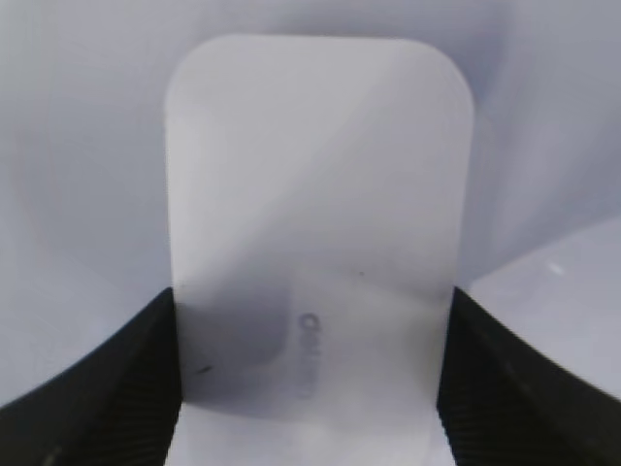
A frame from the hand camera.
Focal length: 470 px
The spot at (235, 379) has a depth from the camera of 10.9 cm.
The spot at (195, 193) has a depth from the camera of 9.7 cm.
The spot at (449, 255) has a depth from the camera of 10.0 cm.
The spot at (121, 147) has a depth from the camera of 13.2 cm.
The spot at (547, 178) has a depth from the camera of 13.4 cm.
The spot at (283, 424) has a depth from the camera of 11.3 cm.
